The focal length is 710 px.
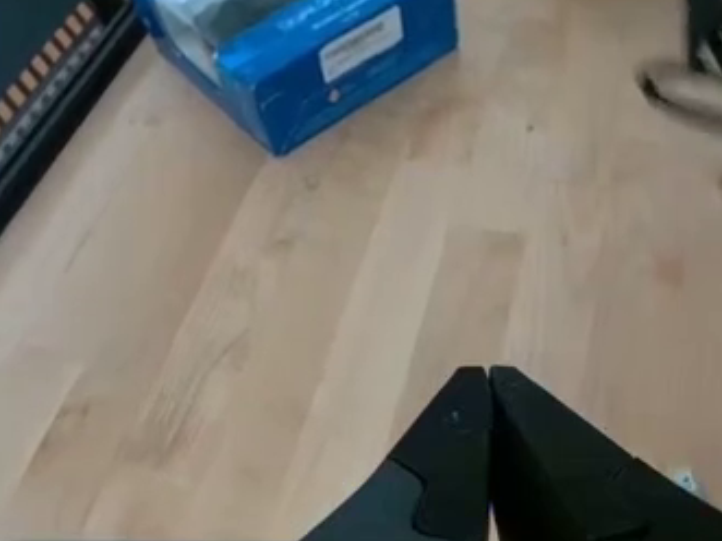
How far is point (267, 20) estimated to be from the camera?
48.1cm

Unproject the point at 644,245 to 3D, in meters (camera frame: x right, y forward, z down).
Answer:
(0.168, 0.407, -0.015)

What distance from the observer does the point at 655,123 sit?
0.464 m

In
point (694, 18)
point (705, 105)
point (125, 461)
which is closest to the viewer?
point (694, 18)

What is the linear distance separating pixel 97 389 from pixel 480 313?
22.3 cm

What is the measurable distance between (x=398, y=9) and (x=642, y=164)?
7.63 inches

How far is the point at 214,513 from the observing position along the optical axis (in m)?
0.356

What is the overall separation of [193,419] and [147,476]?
0.037 metres

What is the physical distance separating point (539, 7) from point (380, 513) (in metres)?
0.564

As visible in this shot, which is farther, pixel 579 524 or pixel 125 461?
pixel 125 461

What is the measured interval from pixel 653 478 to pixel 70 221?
48.9 cm

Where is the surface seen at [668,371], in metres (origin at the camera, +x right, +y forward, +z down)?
(0.162, 0.357, 0.053)

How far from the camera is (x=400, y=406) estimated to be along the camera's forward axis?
37.3 cm

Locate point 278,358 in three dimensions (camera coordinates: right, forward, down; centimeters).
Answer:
(-4.6, 40.5, 5.0)

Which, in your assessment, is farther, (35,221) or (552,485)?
(35,221)

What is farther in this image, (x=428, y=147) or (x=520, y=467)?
(x=428, y=147)

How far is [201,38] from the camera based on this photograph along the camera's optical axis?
487mm

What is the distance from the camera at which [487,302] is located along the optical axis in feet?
1.321

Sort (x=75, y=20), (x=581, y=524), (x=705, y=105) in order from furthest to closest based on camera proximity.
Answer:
(x=75, y=20)
(x=705, y=105)
(x=581, y=524)

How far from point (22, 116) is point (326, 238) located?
266 millimetres

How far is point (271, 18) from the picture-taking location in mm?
482

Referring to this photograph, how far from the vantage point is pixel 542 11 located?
1.816 ft

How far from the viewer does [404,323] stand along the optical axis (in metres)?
0.404
